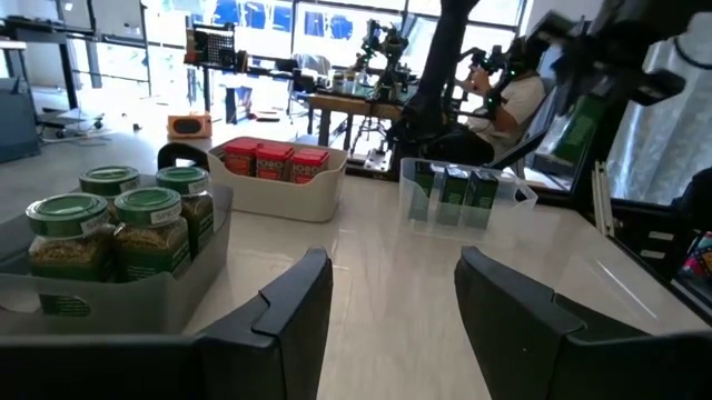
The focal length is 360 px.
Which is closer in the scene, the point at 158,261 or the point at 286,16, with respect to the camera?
the point at 158,261

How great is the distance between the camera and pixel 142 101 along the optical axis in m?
3.656

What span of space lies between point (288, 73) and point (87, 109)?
79.90 inches

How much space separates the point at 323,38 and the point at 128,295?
3.824 m

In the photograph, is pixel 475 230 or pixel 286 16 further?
pixel 286 16

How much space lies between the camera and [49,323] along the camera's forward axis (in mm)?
269

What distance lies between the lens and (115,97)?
145.86 inches

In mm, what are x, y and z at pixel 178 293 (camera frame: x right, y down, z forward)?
(-155, 77, 307)

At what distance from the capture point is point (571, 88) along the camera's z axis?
18.18 inches

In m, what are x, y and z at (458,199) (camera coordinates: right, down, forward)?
(0.177, -0.008, 0.641)

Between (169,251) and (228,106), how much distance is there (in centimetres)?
352.3

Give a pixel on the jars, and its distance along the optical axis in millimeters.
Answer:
(117, 222), 293 millimeters

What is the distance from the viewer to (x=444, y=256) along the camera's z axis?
22.56 inches

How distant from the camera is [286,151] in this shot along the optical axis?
651 mm

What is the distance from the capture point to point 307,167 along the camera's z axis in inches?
25.03

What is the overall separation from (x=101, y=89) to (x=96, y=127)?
816 mm

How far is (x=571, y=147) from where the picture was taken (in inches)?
18.11
